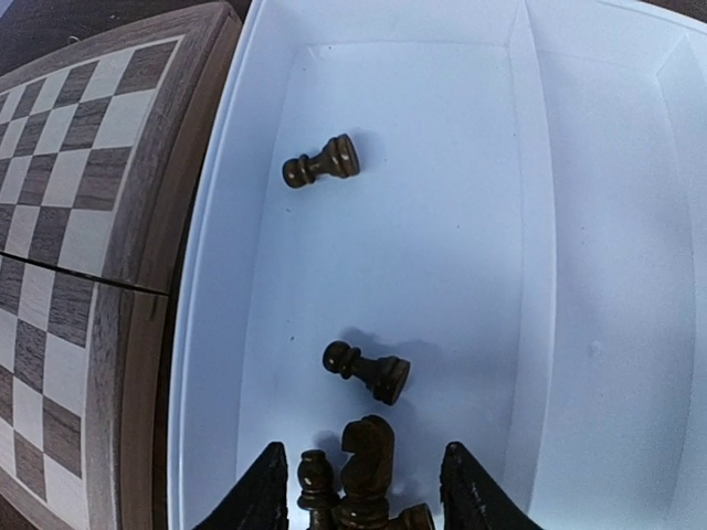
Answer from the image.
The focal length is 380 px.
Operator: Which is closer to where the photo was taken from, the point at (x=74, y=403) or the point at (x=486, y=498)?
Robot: That's the point at (x=486, y=498).
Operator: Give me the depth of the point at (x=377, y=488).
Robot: That's 4.1 inches.
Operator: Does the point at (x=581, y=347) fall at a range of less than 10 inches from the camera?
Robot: Yes
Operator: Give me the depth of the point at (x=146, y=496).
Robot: Roughly 5.0 inches.
